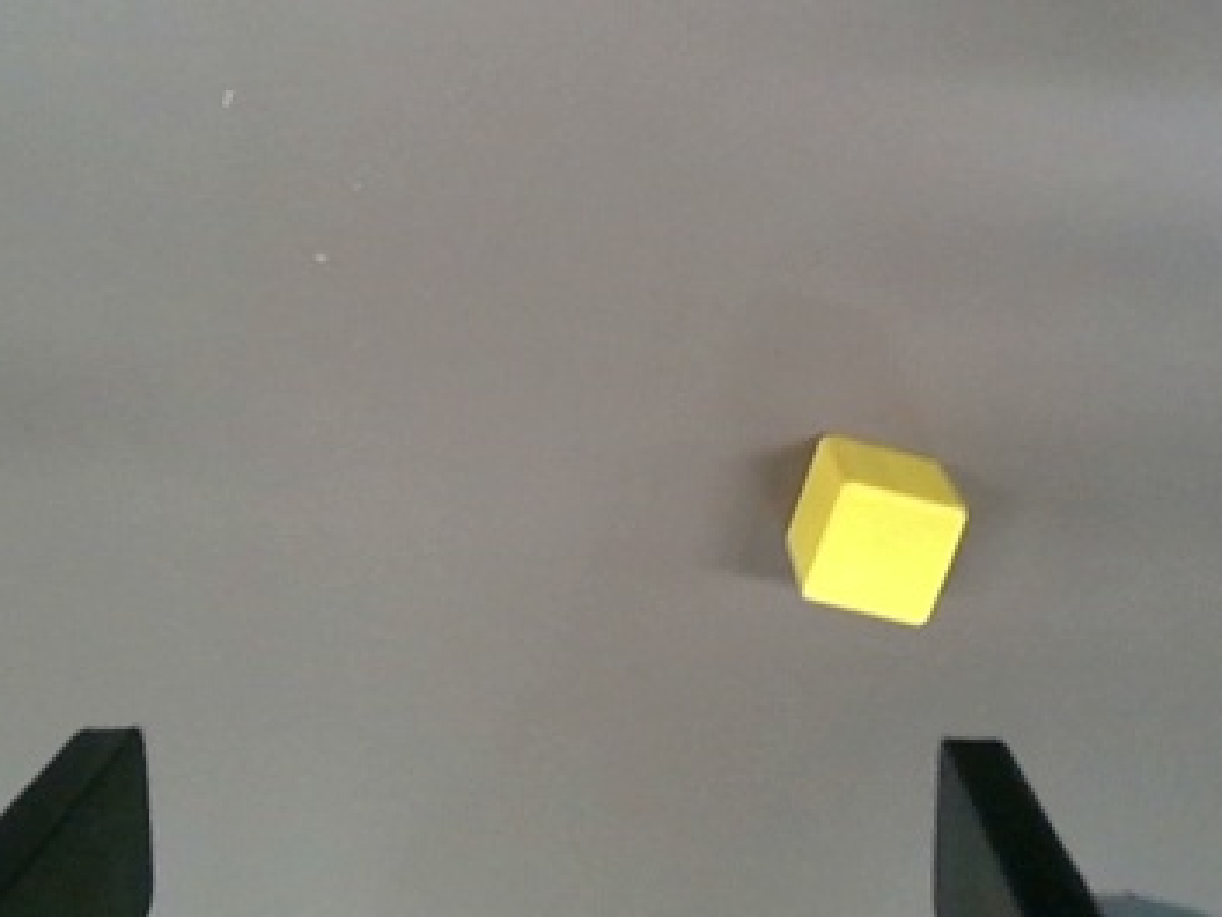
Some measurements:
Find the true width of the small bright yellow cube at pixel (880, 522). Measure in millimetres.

About 60 mm.

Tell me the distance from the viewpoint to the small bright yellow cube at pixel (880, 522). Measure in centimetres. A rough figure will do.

About 48 cm.

